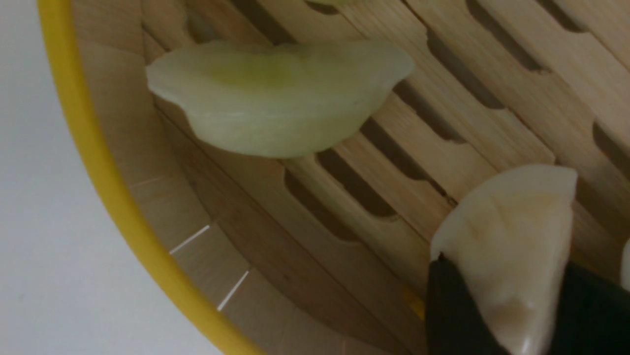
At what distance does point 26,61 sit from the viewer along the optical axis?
6.09 inches

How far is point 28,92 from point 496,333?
0.166 metres

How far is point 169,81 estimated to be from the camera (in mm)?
107

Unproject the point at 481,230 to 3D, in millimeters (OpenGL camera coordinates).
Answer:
(38, -11, -108)

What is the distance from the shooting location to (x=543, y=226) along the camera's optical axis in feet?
0.337

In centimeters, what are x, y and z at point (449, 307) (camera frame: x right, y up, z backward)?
(2.6, -2.5, -9.1)

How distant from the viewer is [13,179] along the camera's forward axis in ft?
0.540

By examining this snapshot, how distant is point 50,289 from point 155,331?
0.044 m

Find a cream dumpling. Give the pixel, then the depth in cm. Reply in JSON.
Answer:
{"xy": [512, 231], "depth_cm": 10.4}

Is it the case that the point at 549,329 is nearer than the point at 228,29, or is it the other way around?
the point at 549,329

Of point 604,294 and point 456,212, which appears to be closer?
point 604,294

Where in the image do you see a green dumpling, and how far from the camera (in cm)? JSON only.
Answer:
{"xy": [280, 99], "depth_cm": 10.4}

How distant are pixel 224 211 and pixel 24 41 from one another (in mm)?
93

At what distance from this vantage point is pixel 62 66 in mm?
105

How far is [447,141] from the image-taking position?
11.7 cm

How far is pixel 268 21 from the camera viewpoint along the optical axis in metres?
0.123

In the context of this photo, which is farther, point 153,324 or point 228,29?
point 153,324

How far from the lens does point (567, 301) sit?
94mm
